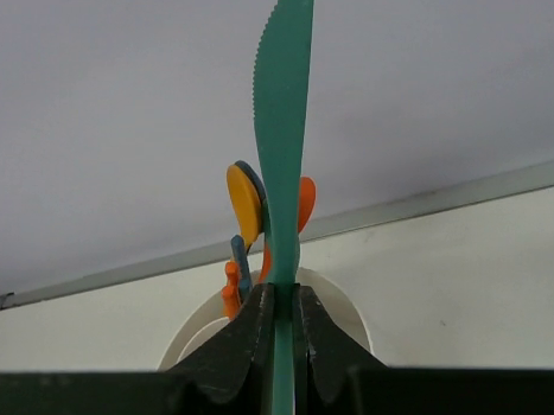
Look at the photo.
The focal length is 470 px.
Prompt: Depth estimate for the spot at column 113, row 278, please. (Unit: mm) A rough figure will do.
Response: 578 millimetres

Prompt: Please report the distance between the lens and the spot at column 513, row 357. (Unit: mm) A rough figure will do.
Response: 270 millimetres

Prompt: please estimate depth for the spot at column 478, row 136
(Unit: mm) A rough figure will do.
Response: 345 millimetres

Prompt: the depth at the spot at column 153, row 140 (mm)? A rough figure will do.
Response: 396 millimetres

Prompt: Which one is deeper in the image, the spot at column 126, row 68 or the spot at column 65, row 133?
Response: the spot at column 65, row 133

